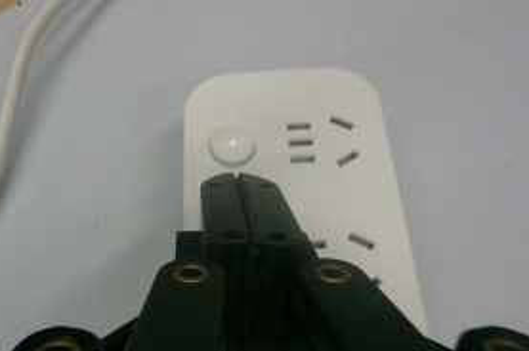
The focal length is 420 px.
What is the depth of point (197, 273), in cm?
8.0
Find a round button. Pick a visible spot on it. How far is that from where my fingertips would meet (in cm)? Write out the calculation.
Where the fingertips would meet: at (243, 236), depth ≈ 11.2 cm
Round button: at (232, 145), depth ≈ 14.0 cm
Forward = object depth - fingertip depth = 14.0 - 11.2 = 2.8 cm
Right of the fingertips ≈ -0.1 cm
Down from the fingertips ≈ -3.0 cm
Straight-line distance = √(forward² + right² + down²) = √(2.8² + (-0.1)² + (-3.0)²) = 4.1 cm
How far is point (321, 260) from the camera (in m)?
0.082
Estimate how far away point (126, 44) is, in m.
0.206
